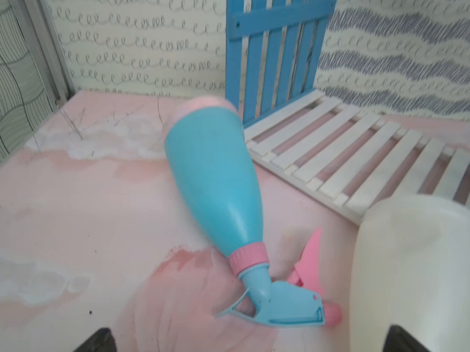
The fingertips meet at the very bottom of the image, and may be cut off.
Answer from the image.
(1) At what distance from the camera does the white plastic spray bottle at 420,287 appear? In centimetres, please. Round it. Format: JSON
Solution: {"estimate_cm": 16}
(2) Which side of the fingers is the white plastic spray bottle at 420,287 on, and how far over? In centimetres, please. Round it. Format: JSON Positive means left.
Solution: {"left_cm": -10}
